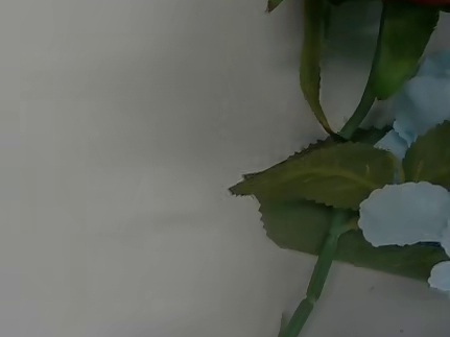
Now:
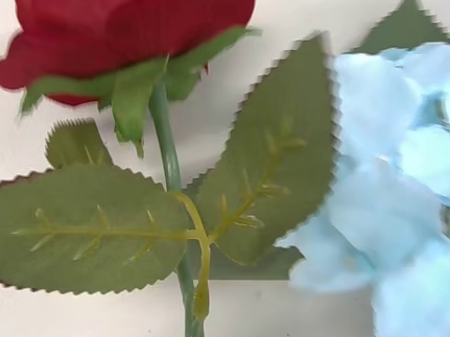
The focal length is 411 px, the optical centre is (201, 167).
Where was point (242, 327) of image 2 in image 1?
[348, 321]
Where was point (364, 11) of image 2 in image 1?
out of view
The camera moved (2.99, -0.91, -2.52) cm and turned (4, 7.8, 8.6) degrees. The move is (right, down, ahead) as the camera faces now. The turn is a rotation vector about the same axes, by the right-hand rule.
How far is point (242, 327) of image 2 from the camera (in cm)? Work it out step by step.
Same point in image 1: (348, 321)
Lens distortion: small
Without the rotation = (348, 321) rotated by (-4, -7.8, -8.6) degrees = (313, 328)
Shift in x = 313 - 242 = 71 px
Pixels from centre = 313 - 201 = 112 px
Depth = (focal length * move right - pixels from centre * move ahead) / shift = (411 * 2.99 - 112 * (-2.52)) / 71 = (1228.89 - (-282.24)) / 71 = 1511.13 / 71 = 21.3 cm
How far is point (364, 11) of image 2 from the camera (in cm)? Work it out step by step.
Same point in image 1: out of view, so can't triangulate
Estimated depth ~ 21.3 cm
